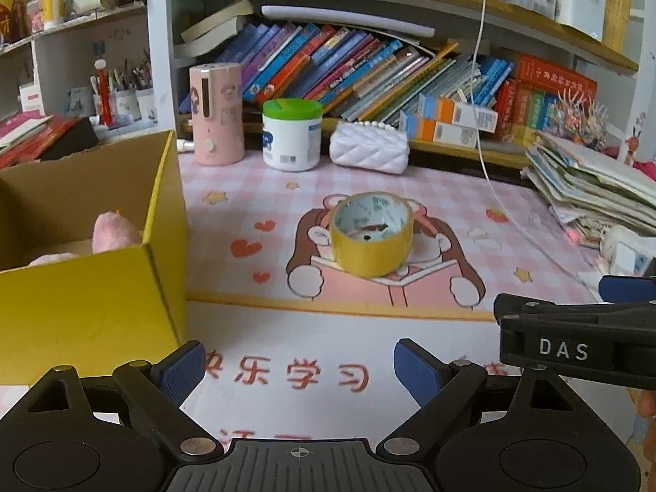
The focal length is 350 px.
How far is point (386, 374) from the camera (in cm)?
25.2
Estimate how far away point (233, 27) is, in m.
0.512
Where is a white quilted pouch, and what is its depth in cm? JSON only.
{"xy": [368, 146], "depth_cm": 50.8}
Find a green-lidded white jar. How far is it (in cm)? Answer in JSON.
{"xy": [292, 135], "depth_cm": 49.0}
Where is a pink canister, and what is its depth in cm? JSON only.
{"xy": [216, 114], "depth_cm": 49.3}
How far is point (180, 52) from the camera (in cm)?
53.8
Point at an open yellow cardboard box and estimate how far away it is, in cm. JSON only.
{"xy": [58, 294], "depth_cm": 16.9}
